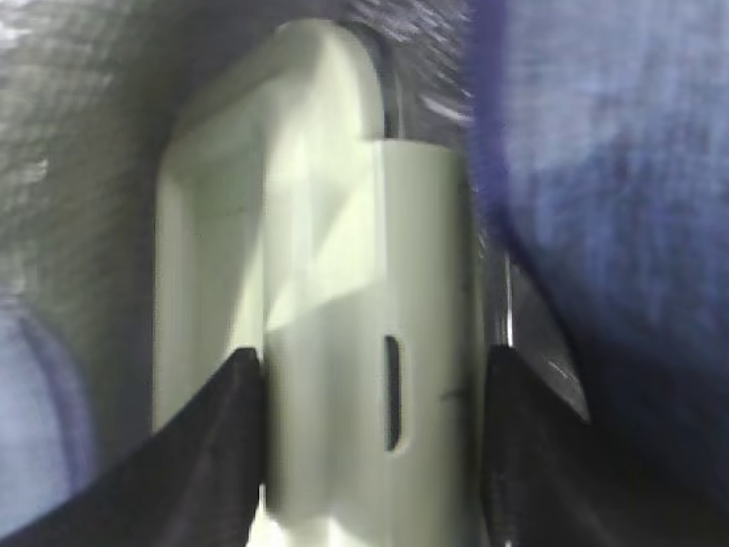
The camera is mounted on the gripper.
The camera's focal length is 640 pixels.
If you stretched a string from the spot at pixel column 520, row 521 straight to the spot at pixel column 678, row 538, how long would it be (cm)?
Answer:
Best guess: 3.0 centimetres.
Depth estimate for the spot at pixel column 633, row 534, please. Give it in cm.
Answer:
6.5 centimetres.
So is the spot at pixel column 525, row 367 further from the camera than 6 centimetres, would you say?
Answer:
yep
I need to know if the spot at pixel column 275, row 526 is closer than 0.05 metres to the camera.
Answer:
nope
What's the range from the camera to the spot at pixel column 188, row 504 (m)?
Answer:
About 0.074 metres.
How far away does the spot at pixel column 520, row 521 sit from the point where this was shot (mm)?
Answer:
Depth: 92 millimetres.
